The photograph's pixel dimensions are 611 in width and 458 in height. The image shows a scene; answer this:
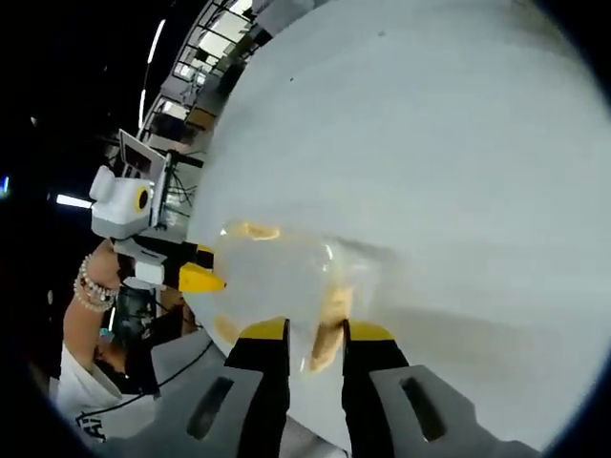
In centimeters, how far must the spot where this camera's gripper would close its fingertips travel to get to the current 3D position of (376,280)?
6.4

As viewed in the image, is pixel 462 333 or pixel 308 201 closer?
pixel 462 333

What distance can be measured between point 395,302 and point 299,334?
12.2 cm

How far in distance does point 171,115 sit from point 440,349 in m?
5.85

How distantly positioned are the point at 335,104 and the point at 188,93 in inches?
217.22

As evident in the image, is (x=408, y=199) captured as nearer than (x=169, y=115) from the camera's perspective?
Yes

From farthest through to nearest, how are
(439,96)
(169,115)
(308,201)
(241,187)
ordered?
(169,115) → (241,187) → (308,201) → (439,96)

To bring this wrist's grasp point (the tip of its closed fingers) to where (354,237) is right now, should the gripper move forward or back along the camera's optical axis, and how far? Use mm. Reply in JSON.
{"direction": "forward", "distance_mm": 66}

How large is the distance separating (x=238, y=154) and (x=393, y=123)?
0.38 meters

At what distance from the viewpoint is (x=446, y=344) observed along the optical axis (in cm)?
11.6

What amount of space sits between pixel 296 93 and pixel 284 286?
34.7 centimetres

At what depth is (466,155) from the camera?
12.9 cm

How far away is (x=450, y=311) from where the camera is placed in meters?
0.12

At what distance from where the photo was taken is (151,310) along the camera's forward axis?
1.66 meters

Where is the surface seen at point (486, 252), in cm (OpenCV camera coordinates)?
(13.1, 1.5, 11.1)

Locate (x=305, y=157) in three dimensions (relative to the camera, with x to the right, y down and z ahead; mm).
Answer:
(-11, -102, 265)

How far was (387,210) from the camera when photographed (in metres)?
0.17

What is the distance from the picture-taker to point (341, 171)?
0.22 meters

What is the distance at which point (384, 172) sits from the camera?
0.18 m

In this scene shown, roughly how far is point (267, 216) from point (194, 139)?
17.523 ft

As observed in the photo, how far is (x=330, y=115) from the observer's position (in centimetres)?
24.7

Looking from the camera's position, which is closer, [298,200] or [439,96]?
[439,96]

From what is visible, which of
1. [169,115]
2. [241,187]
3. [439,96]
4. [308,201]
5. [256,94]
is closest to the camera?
[439,96]

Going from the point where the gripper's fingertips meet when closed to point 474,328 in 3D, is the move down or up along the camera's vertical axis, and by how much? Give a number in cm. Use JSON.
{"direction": "down", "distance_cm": 1.8}

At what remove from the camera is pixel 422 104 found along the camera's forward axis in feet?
0.52

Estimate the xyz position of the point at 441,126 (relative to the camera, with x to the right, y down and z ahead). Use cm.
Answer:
(12.3, -10.1, 14.5)

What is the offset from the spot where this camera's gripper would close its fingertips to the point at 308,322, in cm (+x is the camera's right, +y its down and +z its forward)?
(-1.6, 4.6, 8.3)
